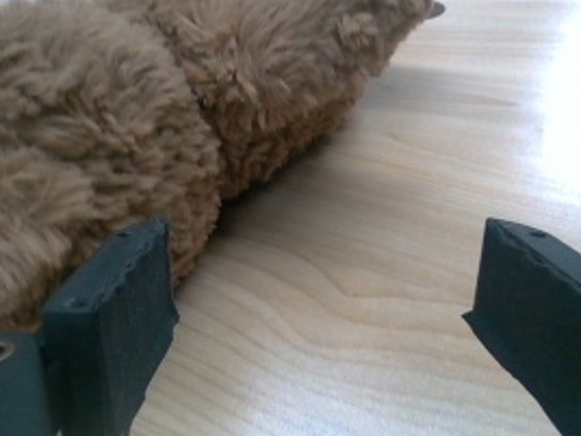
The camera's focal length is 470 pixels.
The camera's distance to the spot at pixel <306, 37> comes out to 177 mm.
Along the optical axis, the spot at pixel <488, 18> lies beyond the spot at pixel <506, 330> by 278 mm.
The spot at pixel <354, 144> is more remote from the camera than the spot at pixel <239, 424> by 110 mm.
The camera is separated from the spot at pixel <259, 150> by 204 mm.
The distance from the camera to the spot at pixel <168, 103> is 156 mm.
As the crow flies, the spot at pixel <168, 103> to the spot at pixel <488, 18> is 309 mm.
